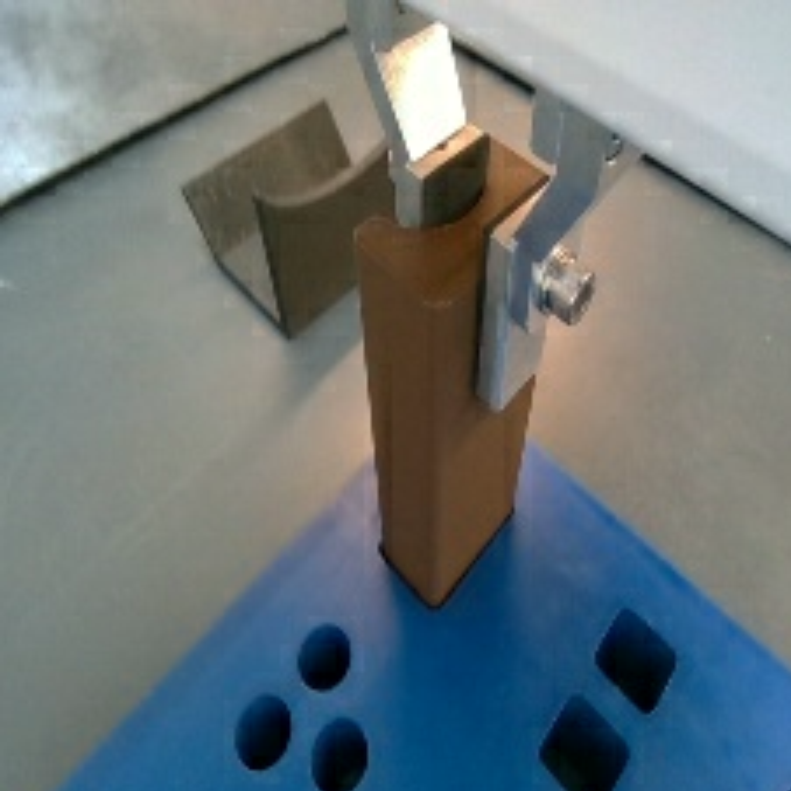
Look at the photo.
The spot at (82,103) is 1.1 inches above the tabletop.
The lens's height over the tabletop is 9.3 inches.
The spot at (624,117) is 7.8 inches above the tabletop.
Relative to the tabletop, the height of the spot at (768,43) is 8.2 inches.
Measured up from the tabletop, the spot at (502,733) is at 1.9 inches.
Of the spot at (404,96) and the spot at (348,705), the spot at (404,96) is higher.
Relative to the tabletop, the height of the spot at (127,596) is 0.0 inches.
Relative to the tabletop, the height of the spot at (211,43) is 1.0 inches.
